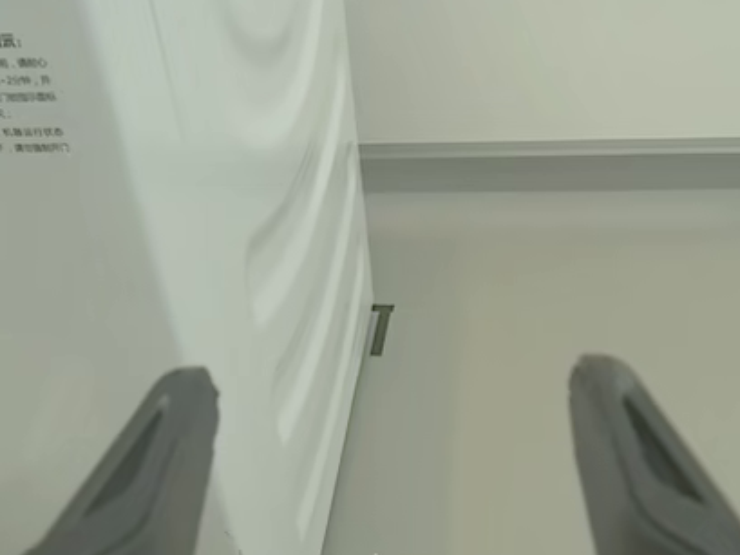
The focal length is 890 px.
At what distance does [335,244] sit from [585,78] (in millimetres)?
412

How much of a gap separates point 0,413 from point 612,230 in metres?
0.736

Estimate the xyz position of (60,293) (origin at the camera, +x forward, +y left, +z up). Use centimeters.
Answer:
(37.8, 12.8, -0.7)

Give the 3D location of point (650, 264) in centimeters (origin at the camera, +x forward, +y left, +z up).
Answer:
(94.7, -29.7, 1.2)

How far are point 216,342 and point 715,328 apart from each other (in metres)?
0.588

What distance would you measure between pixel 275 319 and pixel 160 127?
0.194 m

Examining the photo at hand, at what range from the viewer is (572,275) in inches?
37.16

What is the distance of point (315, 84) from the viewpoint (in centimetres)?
62.4

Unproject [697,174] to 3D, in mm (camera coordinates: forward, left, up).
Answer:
(1076, -395, 123)

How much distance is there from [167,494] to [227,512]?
0.380m

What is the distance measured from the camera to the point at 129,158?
0.336m

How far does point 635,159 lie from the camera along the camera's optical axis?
43.98 inches

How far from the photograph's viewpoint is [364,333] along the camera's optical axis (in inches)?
34.08

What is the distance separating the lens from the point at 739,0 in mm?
896

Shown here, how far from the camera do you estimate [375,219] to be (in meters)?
1.064

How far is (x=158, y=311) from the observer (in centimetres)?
37.9

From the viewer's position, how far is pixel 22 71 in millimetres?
317
